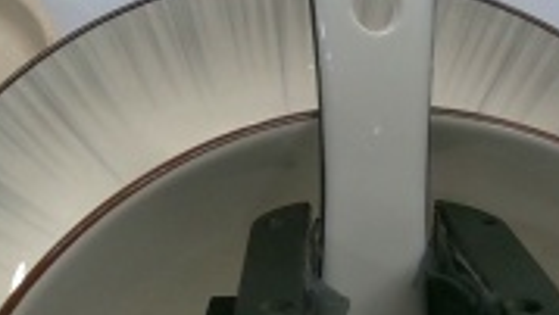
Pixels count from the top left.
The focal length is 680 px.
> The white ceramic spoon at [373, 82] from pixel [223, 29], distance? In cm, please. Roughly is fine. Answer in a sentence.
In the real scene, the white ceramic spoon at [373, 82] and pixel [223, 29] are separated by 9 centimetres, point to point.
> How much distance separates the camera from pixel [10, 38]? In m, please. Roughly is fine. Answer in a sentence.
From where the picture was taken, pixel [10, 38] is about 0.19 metres away.
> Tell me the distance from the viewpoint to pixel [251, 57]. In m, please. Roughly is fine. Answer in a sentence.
The camera is separated from pixel [251, 57] by 0.17 metres.
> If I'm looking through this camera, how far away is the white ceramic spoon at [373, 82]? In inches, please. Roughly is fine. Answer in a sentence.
Relative to the camera, the white ceramic spoon at [373, 82] sits at a depth of 3 inches.
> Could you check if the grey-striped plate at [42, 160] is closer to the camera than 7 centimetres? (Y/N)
N
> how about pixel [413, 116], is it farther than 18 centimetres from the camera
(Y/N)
N
